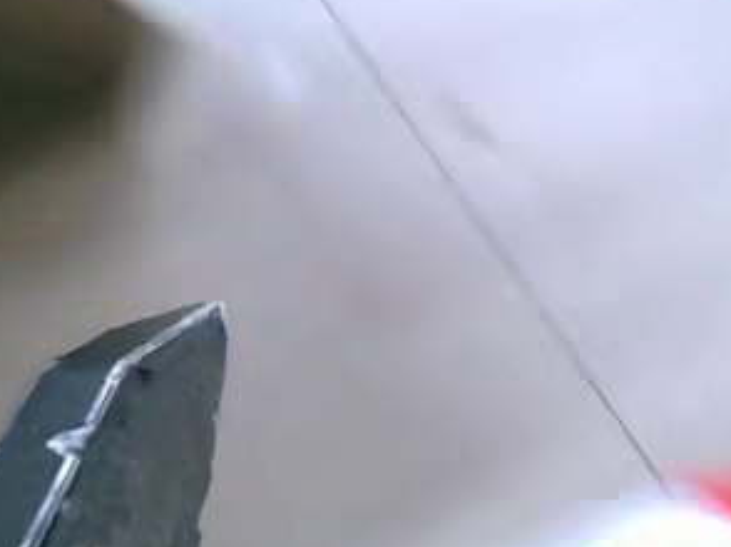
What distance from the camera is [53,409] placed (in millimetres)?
75

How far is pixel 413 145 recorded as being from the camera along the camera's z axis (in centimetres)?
27.0

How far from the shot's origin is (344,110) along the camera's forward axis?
276mm

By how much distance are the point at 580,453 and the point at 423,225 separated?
0.07 meters

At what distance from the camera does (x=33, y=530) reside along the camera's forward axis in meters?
0.07

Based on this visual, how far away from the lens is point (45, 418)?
0.07m

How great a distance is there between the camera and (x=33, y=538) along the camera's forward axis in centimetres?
6.4

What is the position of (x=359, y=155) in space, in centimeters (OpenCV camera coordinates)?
(-0.1, -3.2, 26.7)

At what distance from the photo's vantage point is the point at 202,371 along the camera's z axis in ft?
0.32

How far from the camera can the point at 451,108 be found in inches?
11.00

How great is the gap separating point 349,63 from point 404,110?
0.02m

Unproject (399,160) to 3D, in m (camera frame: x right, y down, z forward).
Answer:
(0.009, -0.031, 0.267)

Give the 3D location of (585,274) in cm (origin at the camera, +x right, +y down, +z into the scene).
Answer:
(5.7, 0.0, 24.9)

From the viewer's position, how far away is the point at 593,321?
241 mm
